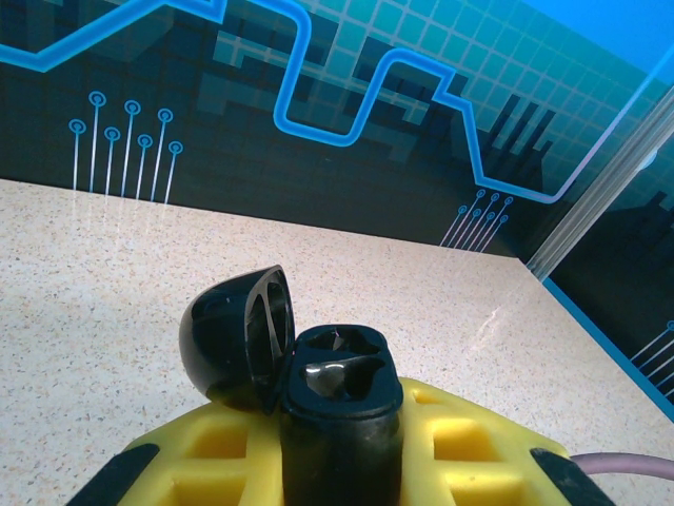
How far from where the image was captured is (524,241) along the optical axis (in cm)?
87.0

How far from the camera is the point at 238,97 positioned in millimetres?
518

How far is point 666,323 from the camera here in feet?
2.302

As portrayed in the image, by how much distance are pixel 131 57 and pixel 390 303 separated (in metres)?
0.444

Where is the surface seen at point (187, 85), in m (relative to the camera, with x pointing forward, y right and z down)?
(0.492, -0.180, -0.201)

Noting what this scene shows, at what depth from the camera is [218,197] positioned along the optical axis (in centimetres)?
59.5

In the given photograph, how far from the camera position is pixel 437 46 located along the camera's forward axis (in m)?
0.551

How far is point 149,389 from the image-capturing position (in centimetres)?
35.3

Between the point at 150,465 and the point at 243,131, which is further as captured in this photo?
the point at 243,131

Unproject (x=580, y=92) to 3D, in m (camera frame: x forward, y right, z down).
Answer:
(0.666, 0.400, -0.263)

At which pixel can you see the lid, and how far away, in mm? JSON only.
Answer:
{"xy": [234, 337], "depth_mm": 64}

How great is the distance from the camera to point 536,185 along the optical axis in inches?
30.41

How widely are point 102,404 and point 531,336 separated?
23.89 inches

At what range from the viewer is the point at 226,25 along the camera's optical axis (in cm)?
46.5

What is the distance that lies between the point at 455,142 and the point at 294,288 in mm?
354

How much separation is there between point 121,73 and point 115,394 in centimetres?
35.1

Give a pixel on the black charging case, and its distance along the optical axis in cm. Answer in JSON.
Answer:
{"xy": [339, 411], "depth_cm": 6.2}

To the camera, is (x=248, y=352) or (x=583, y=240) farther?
(x=583, y=240)

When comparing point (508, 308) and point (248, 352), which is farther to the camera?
point (508, 308)
